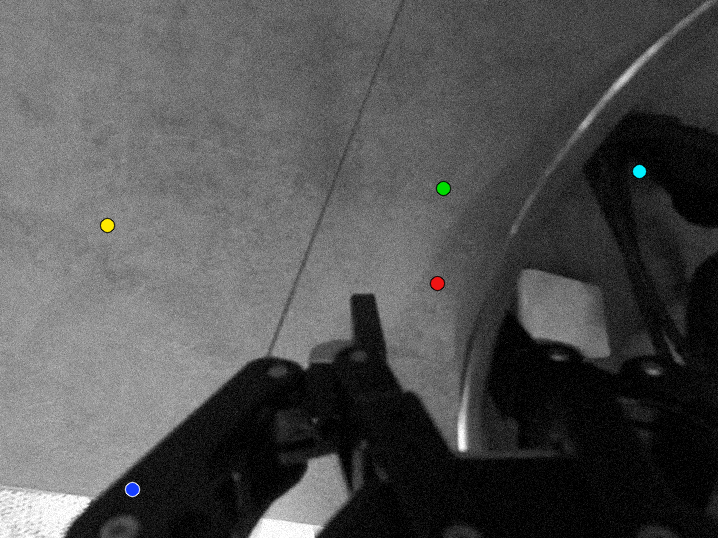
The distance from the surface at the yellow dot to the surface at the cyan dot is 18.2 cm.
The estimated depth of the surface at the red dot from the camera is 20.4 cm.
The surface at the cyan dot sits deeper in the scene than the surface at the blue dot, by 11.8 cm.
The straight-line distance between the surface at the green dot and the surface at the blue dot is 13.9 cm.
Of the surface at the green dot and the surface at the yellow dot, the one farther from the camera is the surface at the green dot.
